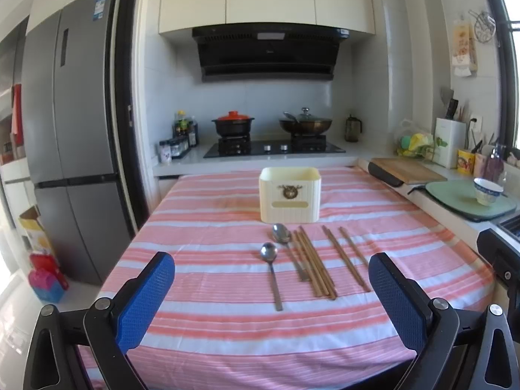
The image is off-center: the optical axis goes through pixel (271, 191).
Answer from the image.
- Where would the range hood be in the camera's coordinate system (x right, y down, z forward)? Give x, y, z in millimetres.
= (-234, -833, 1217)
